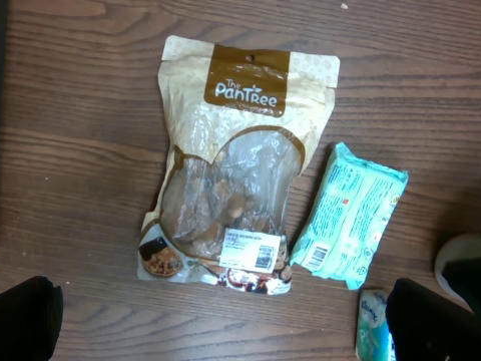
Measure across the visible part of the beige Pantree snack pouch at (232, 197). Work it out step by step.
True size ≈ 21.7 cm
Edges: (221, 284), (251, 50)
Size in pixels = sqrt((251 - 221)^2 + (284 - 50)^2) = 236 px
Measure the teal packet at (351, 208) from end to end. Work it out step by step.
True size ≈ 11.7 cm
Edges: (322, 277), (371, 162)
Size in pixels = sqrt((371 - 322)^2 + (277 - 162)^2) = 125 px
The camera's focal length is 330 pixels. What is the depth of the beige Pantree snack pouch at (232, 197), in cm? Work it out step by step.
Depth = focal length * true size / size in pixels = 330 * 21.7 / 236 = 30.3 cm
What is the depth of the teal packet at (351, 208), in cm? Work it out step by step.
Depth = focal length * true size / size in pixels = 330 * 11.7 / 125 = 30.9 cm
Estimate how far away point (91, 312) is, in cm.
33.0
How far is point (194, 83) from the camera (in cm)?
27.9
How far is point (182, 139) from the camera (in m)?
0.278
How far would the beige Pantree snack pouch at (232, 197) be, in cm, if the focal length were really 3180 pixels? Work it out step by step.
Depth = focal length * true size / size in pixels = 3180 * 21.7 / 236 = 292.4 cm
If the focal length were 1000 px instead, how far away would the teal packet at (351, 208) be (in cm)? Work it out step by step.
Depth = focal length * true size / size in pixels = 1000 * 11.7 / 125 = 93.6 cm
